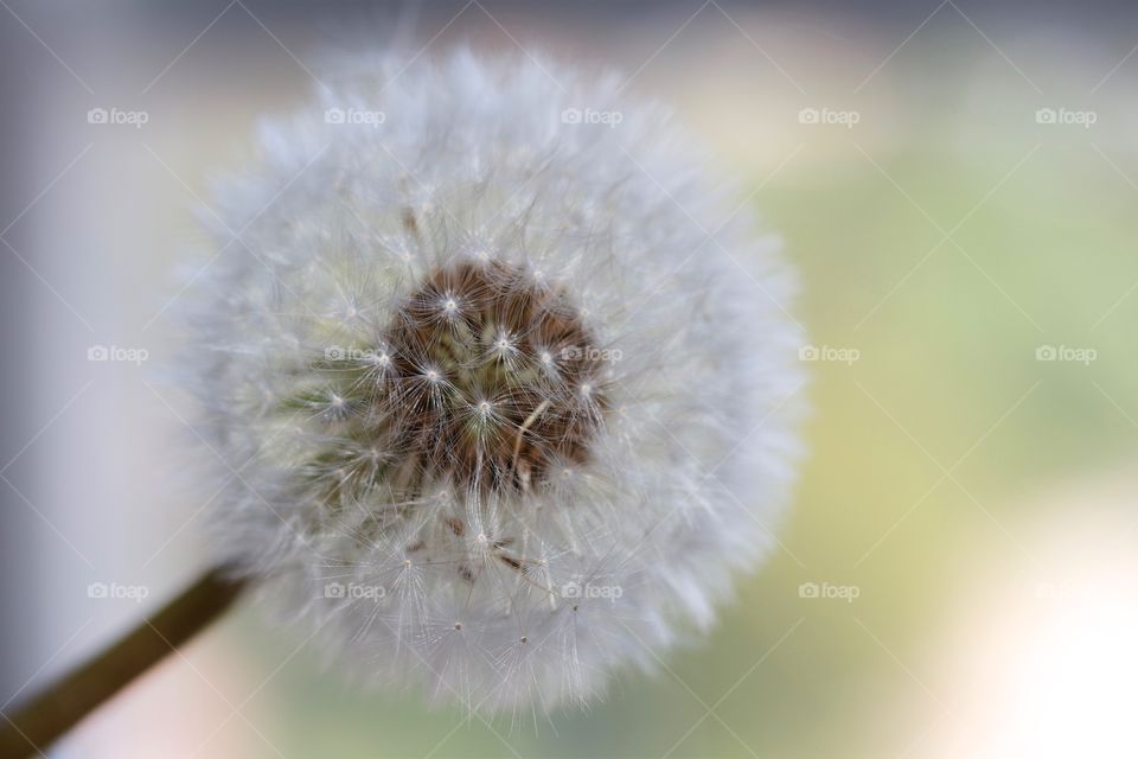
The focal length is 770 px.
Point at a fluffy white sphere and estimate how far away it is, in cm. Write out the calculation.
Position in the image: (493, 380)
Opposite edges: (389, 62), (593, 693)
Size in the image = sqrt((593 - 389)^2 + (693 - 62)^2) = 663 px
Real size ≈ 4.3 cm
Depth = focal length * real size / size in the image = 770 * 4.3 / 663 = 5.0 cm
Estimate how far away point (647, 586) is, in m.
0.052
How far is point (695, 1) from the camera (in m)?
0.061
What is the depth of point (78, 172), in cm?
6.0
